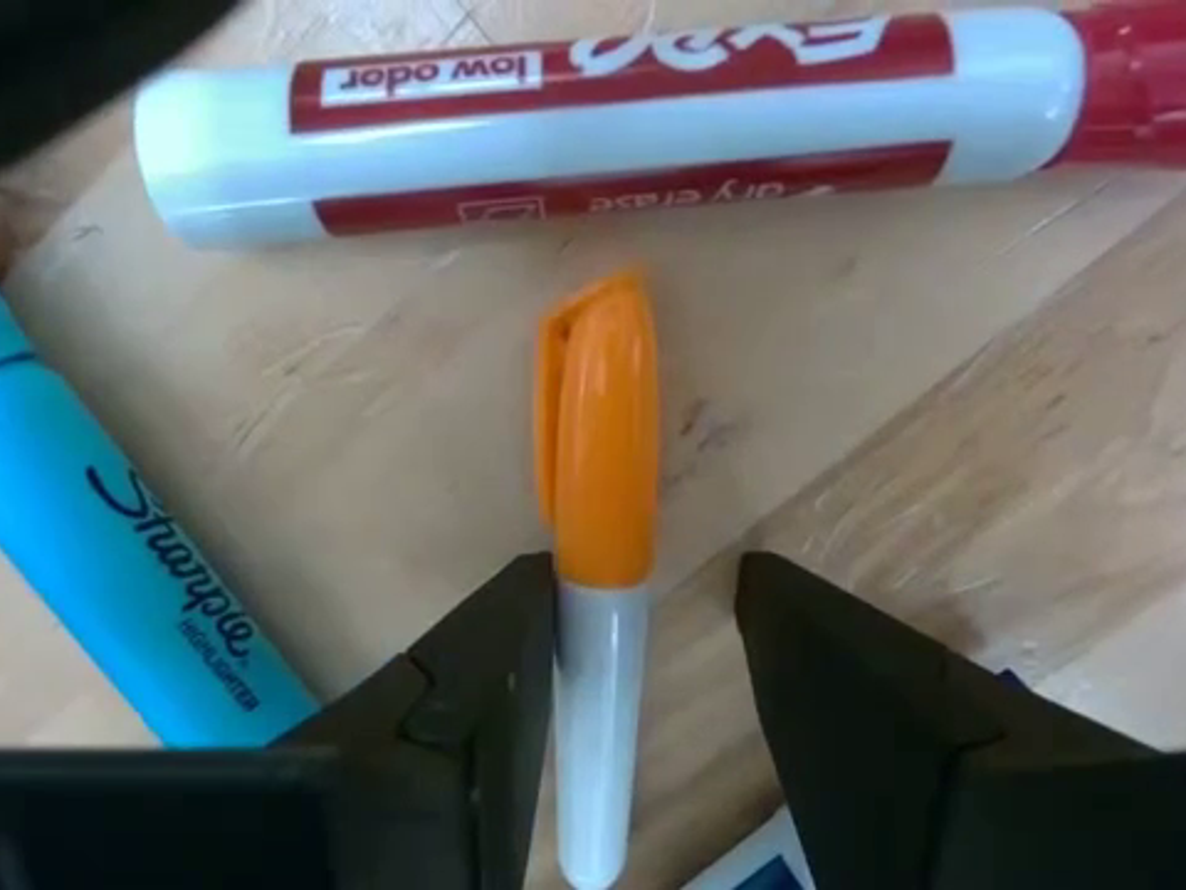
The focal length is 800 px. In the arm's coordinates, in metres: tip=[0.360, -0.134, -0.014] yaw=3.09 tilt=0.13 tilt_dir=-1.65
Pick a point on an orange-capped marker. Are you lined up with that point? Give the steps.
Orange-capped marker: pixel (599, 495)
Where the gripper would land: (657, 592)
Offset right in the image ≈ -0.008 m
Offset up in the image ≈ 0.018 m
Image right, in the arm's axes = (cos(yaw), sin(yaw)) = (cos(3.09), sin(3.09)) = (-0.999, 0.052)
Image up, in the arm's axes = (-sin(yaw), cos(yaw)) = (-0.052, -0.999)
Move = offset right * image right + offset up * image up = -0.008 * (-0.999, 0.052) + 0.018 * (-0.052, -0.999) = (0.007, -0.018) m
Target = tip + move = (0.360, -0.134) + (0.007, -0.018) = (0.367, -0.152) m
Length of the move = sqrt(0.007^2 + (-0.018)^2) = 0.019 m
Lined up (within 0.02 m)? 0.019 < 0.02, so yes
